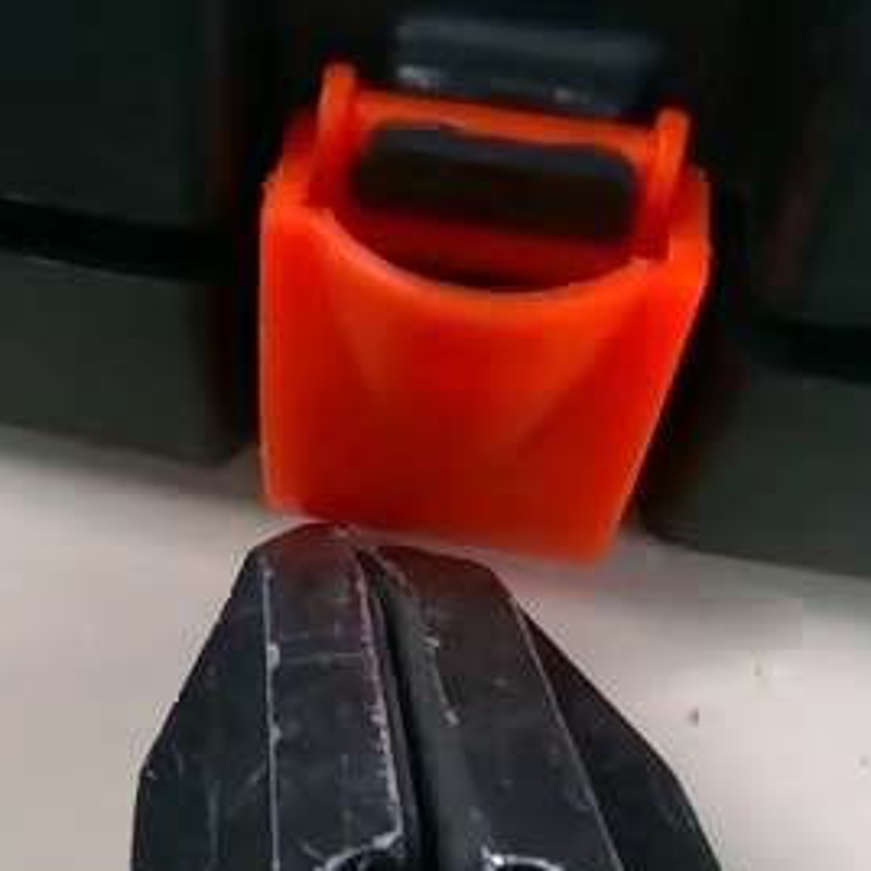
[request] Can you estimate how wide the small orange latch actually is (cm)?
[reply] 2.6
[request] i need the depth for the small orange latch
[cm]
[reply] 7.6
